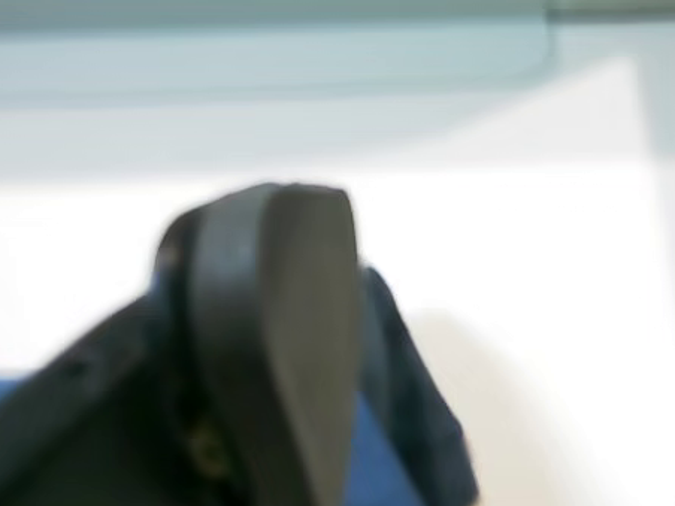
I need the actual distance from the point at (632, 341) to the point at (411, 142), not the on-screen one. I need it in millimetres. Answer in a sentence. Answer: I'd say 173 mm.
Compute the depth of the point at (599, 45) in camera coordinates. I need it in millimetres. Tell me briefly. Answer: Estimated at 489 mm.
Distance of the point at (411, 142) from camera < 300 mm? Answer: No.
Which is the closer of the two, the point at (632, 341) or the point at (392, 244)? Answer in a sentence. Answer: That's the point at (632, 341).
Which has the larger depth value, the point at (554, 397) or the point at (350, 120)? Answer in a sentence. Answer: The point at (350, 120) is farther.
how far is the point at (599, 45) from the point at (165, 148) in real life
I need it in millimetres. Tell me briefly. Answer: Somewhere around 257 mm.
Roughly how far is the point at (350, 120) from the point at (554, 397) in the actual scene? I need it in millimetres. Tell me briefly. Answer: Somewhere around 214 mm.
